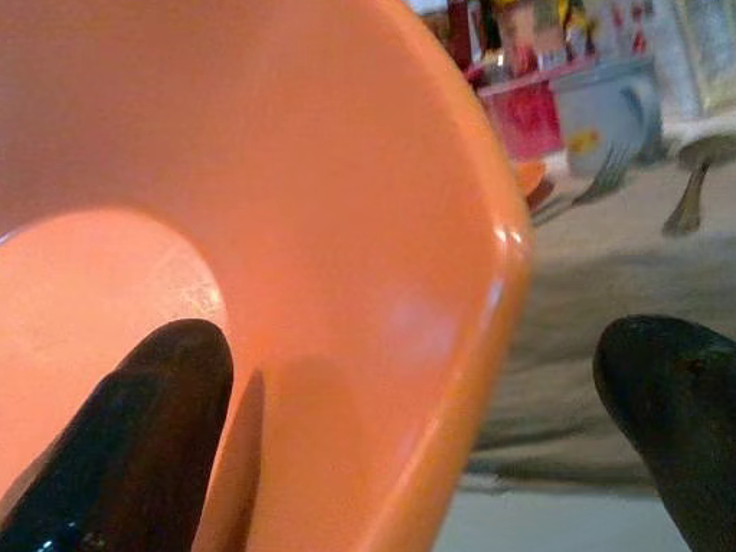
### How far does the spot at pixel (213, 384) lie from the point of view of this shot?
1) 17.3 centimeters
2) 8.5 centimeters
2

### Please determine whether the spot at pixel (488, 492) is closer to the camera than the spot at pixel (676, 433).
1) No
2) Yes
1

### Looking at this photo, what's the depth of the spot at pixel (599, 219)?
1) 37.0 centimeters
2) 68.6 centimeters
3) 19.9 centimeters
1

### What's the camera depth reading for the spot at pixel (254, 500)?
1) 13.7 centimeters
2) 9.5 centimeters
2

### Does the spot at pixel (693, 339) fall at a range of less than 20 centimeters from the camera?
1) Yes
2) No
1

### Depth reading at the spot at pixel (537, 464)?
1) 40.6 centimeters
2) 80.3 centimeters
1

